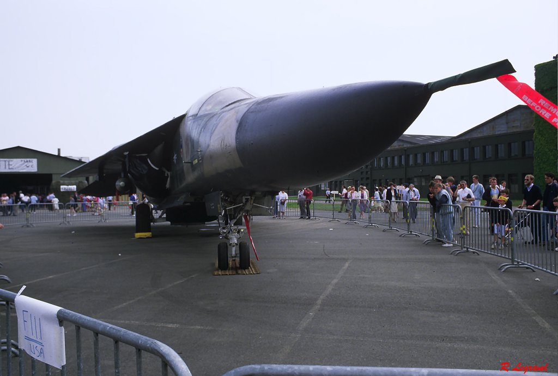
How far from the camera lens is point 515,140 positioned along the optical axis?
3597 centimetres

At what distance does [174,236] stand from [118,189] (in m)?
2.35

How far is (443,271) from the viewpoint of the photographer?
22.2 feet

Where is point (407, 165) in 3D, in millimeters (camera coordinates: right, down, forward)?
(13903, -2391, 46375)

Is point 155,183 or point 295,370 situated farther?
point 155,183

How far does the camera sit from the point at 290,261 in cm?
775

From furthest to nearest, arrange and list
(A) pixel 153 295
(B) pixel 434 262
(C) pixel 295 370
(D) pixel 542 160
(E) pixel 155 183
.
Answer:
1. (D) pixel 542 160
2. (E) pixel 155 183
3. (B) pixel 434 262
4. (A) pixel 153 295
5. (C) pixel 295 370

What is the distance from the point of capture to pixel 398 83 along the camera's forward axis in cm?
367

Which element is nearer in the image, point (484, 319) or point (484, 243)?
point (484, 319)

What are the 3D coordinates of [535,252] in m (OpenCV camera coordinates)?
(3.87, 0.97, 6.45)

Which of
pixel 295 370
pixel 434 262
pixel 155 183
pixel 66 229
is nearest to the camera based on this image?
pixel 295 370

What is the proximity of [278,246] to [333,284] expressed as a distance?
4.16 m

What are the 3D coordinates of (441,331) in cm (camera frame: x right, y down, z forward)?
(146, 129, 385)

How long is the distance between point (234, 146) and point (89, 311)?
2434 millimetres

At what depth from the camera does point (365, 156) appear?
13.5 feet

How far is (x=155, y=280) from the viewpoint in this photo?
6246mm

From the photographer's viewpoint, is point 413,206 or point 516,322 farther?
point 413,206

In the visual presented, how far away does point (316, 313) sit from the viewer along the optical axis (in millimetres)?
4438

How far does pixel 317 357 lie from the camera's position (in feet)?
10.5

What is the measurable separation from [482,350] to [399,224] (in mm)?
10507

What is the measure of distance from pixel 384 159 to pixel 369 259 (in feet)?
140

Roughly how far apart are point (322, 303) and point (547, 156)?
766 inches

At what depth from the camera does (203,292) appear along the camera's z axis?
17.8 ft
